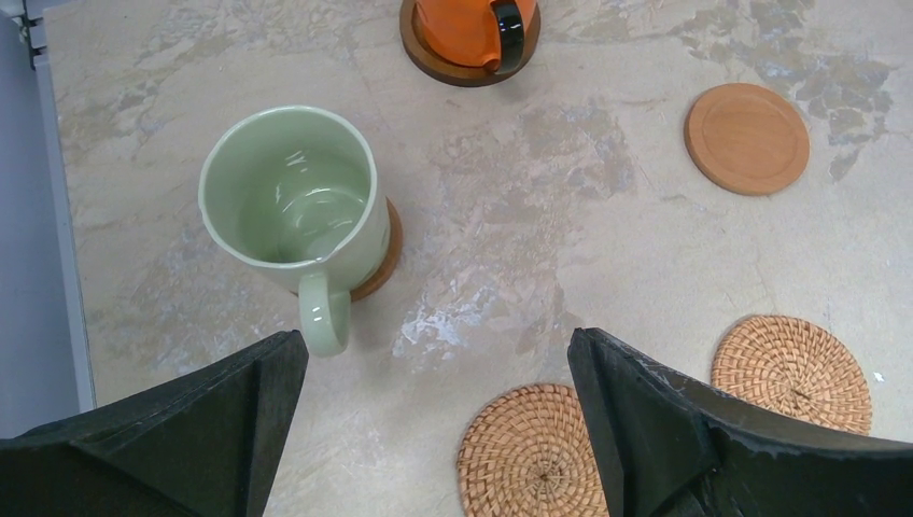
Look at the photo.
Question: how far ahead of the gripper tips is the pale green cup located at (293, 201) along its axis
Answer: 16.0 cm

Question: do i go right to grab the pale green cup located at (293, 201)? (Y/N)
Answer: N

